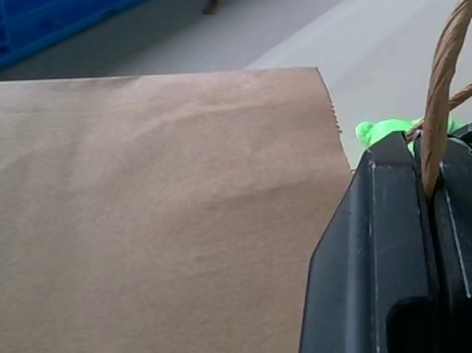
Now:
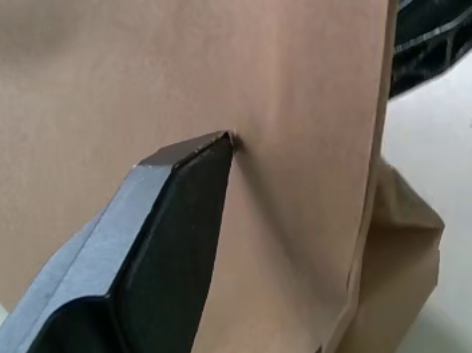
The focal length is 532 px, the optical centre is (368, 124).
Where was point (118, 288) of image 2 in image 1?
on the gripper
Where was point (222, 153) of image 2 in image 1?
on the gripper
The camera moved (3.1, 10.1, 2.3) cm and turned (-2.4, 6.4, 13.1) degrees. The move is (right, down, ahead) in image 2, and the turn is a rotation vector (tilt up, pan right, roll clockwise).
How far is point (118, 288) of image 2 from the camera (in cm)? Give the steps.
Match in image 1: it moves with the camera, so can't triangulate
Depth by eye ~ 6.0 cm
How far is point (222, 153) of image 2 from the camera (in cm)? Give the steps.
Match in image 1: it moves with the camera, so can't triangulate
Depth by eye ~ 9.6 cm
